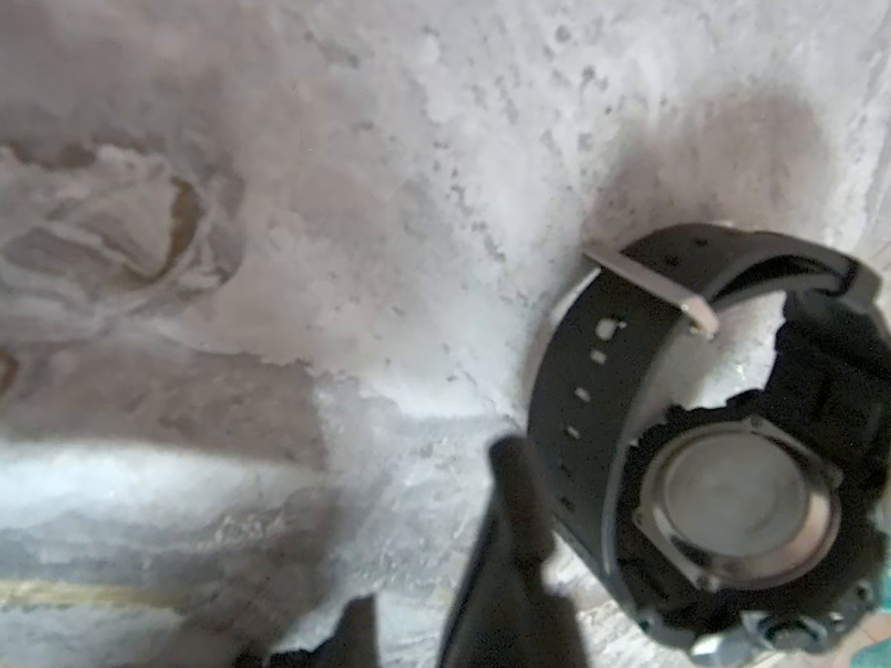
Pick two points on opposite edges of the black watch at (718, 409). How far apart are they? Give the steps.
Real span: about 7.3 cm
Edge pixels: (680, 647), (748, 231)
Span in pixels = sqrt((748 - 680)^2 + (647 - 231)^2) = 422 px
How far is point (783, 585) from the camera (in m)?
0.115
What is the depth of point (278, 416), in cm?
9.2
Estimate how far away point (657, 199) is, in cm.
11.1
